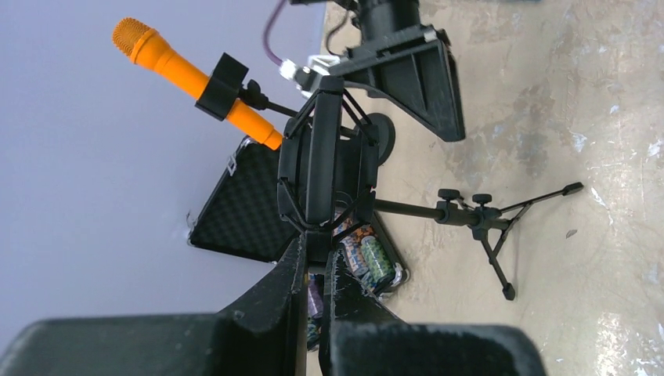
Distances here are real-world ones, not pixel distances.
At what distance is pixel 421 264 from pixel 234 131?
0.489m

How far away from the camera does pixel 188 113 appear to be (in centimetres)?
68.6

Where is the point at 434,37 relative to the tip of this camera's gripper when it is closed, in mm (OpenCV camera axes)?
(90, -153, 133)

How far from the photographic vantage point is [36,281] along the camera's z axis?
550mm

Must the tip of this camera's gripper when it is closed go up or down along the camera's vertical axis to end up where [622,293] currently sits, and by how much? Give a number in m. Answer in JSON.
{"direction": "down", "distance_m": 0.085}

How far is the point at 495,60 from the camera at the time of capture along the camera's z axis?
49.7cm

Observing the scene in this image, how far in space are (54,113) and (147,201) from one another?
0.205 meters

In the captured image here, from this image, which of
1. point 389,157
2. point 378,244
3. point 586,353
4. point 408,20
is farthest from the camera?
point 389,157

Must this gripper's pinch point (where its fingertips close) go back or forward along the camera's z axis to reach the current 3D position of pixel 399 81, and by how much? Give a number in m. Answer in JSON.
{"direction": "forward", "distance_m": 0.151}

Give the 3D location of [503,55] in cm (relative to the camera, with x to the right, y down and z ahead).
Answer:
(24.3, -19.8, 48.7)

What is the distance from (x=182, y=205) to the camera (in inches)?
27.02

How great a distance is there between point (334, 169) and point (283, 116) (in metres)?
0.745

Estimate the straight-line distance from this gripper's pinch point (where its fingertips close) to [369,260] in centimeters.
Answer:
43.5

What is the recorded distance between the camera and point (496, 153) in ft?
1.565

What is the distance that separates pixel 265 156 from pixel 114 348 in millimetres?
561

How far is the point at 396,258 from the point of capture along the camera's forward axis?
0.551m

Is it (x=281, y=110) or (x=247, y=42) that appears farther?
(x=247, y=42)

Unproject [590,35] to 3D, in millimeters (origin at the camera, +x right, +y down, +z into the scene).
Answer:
(311, -191, 409)

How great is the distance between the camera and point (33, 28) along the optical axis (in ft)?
1.750

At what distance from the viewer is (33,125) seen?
540mm

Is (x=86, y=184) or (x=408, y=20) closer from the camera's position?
(x=408, y=20)

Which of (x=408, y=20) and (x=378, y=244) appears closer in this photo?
(x=408, y=20)

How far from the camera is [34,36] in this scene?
1.755 ft

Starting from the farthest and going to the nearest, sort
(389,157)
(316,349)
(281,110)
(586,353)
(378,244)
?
(389,157), (378,244), (281,110), (586,353), (316,349)

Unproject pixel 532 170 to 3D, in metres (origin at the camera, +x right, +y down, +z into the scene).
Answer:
(0.255, -0.027, 0.438)

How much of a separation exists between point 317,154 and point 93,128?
64.1 centimetres

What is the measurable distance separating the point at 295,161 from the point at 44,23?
0.660 metres
